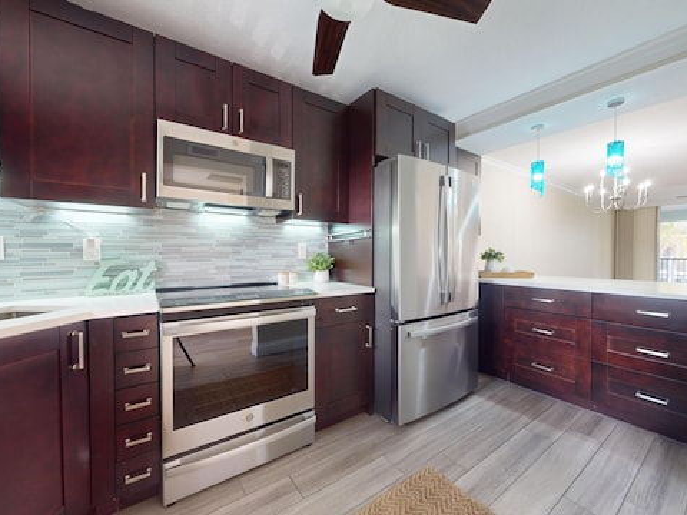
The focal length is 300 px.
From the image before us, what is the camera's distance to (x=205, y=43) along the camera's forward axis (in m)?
1.80

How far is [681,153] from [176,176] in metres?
5.59

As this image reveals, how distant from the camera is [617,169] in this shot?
2.23m

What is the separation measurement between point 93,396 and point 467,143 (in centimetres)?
334

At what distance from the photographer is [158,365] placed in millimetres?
1454

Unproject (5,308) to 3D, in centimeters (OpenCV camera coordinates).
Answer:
(-153, 23, 143)

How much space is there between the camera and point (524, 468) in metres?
1.60

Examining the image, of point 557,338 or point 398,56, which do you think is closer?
point 398,56

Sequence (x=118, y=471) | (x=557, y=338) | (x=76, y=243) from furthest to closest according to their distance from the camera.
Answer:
(x=557, y=338)
(x=76, y=243)
(x=118, y=471)

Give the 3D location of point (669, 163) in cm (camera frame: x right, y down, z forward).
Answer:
(458, -131, 390)

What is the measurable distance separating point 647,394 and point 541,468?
38.6 inches

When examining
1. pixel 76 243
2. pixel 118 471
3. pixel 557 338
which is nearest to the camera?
pixel 118 471

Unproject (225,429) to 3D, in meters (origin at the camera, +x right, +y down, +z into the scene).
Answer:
(-0.61, 0.91, 1.59)

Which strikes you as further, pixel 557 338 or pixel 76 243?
pixel 557 338

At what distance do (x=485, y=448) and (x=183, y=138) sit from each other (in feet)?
8.48

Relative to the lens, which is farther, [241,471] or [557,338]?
[557,338]

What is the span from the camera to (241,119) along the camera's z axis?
6.34 feet

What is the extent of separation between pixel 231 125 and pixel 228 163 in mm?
250

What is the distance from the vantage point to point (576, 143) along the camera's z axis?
3.27 metres

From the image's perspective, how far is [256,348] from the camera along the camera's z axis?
1706mm

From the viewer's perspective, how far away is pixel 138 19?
1.64 m

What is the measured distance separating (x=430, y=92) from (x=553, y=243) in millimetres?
4361

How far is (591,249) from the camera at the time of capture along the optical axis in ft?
20.5
